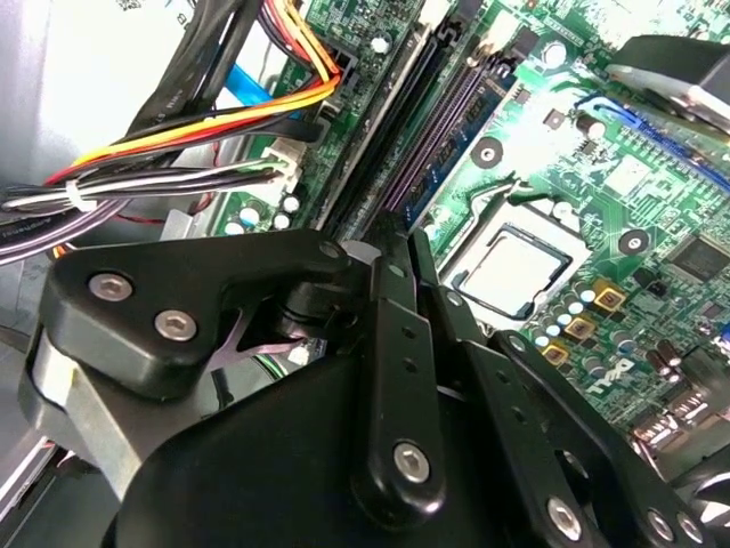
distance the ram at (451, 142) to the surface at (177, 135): 9.5cm.
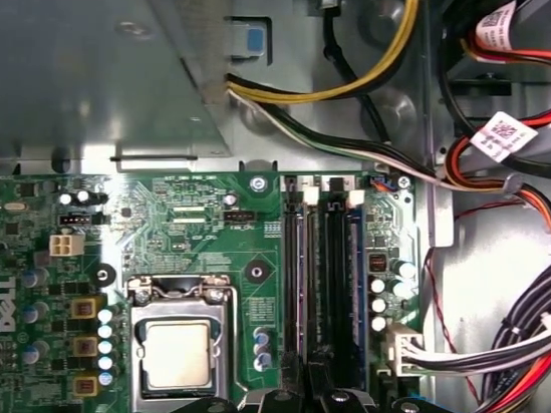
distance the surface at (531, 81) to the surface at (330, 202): 12.8cm.
